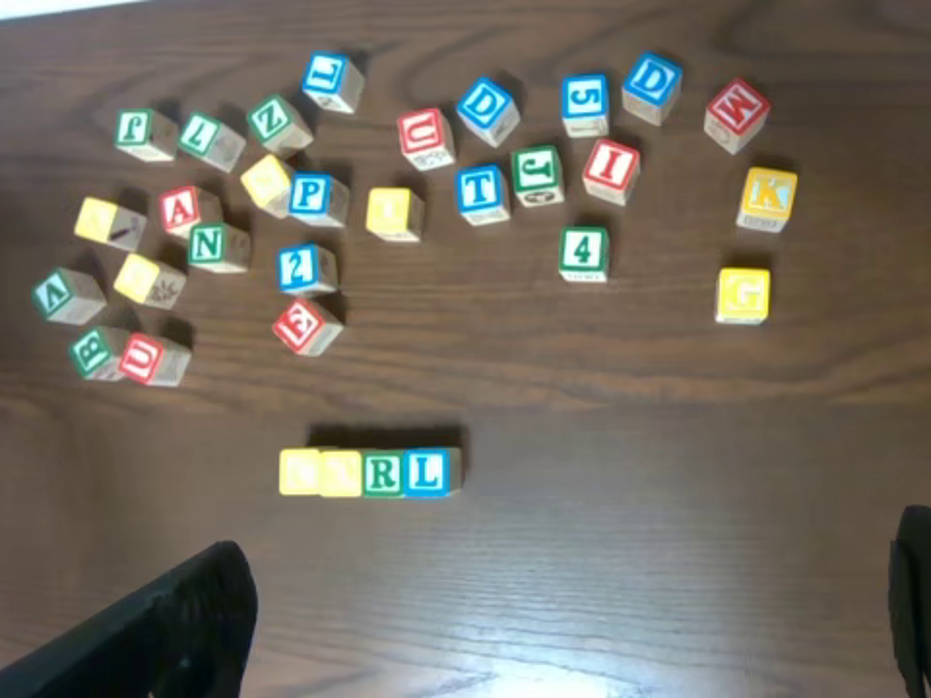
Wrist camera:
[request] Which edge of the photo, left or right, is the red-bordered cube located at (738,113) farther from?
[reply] left
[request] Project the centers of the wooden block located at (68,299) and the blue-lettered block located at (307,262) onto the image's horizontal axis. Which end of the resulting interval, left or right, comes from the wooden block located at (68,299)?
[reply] left
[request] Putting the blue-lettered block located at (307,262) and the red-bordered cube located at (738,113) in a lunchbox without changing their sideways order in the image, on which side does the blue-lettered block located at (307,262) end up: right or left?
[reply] left
